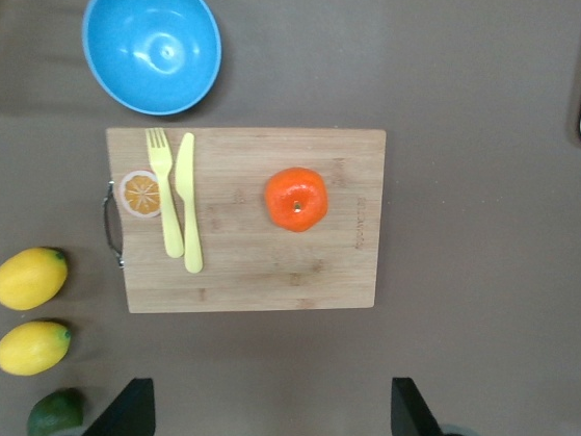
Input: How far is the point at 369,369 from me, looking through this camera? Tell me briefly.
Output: Its depth is about 58.9 centimeters.
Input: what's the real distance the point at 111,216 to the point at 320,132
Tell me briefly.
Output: Roughly 27.8 centimeters in a straight line.
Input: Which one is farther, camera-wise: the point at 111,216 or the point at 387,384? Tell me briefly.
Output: The point at 387,384 lies farther out.
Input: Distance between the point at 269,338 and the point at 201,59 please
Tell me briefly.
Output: About 37.0 centimeters.
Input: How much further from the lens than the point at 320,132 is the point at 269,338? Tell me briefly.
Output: 8.2 centimeters, approximately.
